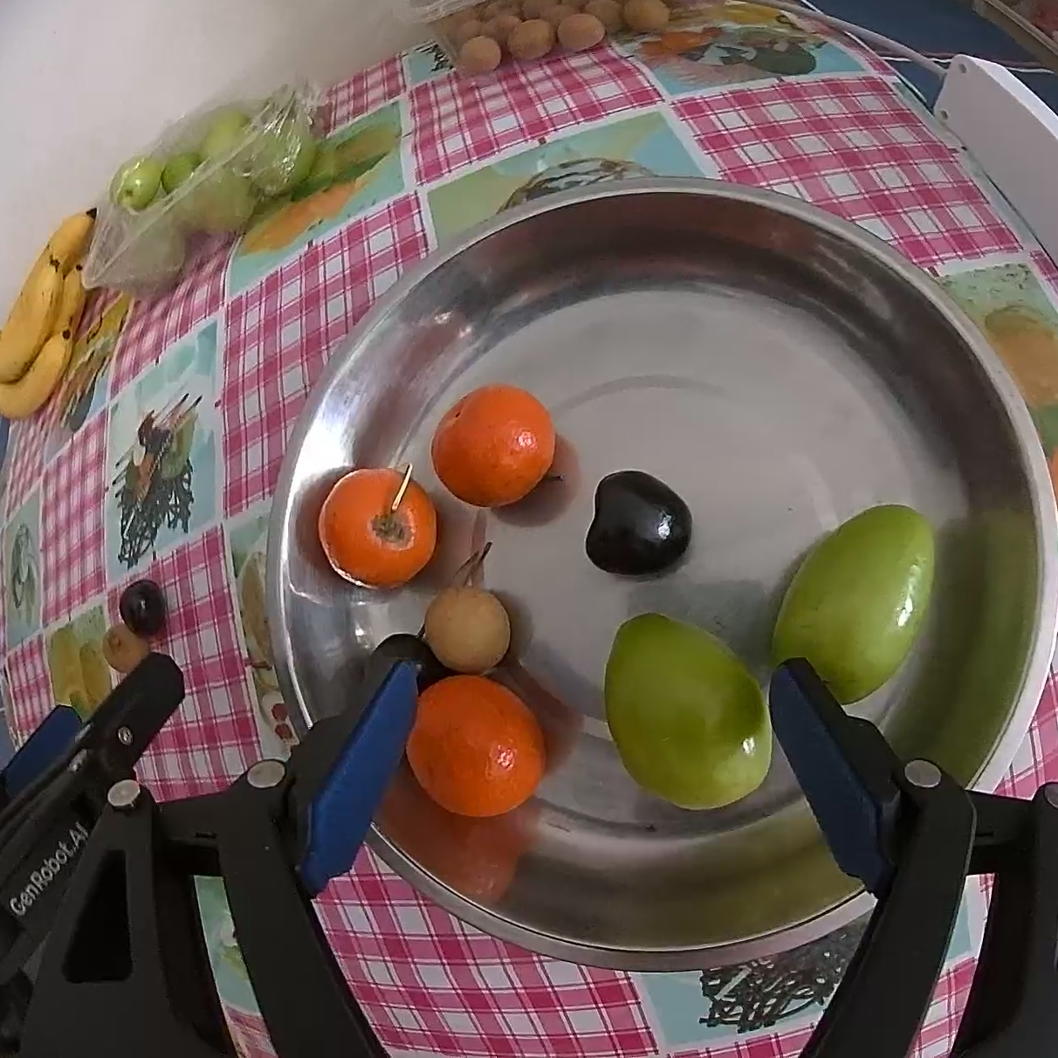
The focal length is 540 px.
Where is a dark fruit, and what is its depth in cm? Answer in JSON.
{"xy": [642, 524], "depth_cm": 14.0}
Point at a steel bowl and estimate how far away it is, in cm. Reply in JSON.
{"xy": [730, 342], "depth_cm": 16.6}
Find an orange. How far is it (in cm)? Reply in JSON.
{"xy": [472, 745], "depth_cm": 12.7}
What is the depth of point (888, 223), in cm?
16.5
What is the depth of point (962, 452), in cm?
13.2
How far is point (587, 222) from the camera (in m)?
0.157
